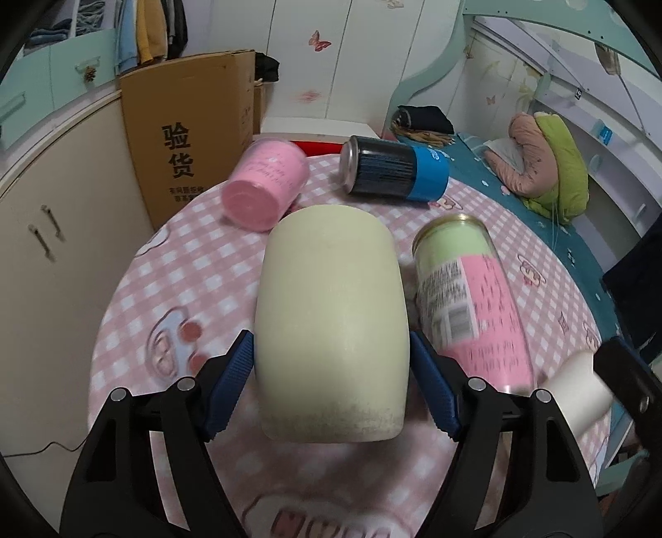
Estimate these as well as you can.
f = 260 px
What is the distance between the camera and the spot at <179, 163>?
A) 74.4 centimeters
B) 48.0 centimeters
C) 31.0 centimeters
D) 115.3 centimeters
A
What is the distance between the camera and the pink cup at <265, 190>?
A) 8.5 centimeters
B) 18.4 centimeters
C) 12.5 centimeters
B
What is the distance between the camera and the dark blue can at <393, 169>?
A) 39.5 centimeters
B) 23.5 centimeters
B
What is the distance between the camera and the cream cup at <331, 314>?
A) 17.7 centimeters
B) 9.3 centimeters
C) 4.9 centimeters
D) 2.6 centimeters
B
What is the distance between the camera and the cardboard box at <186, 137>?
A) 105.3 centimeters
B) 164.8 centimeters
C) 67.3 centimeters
C
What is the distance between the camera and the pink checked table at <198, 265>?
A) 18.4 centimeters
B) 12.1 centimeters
A
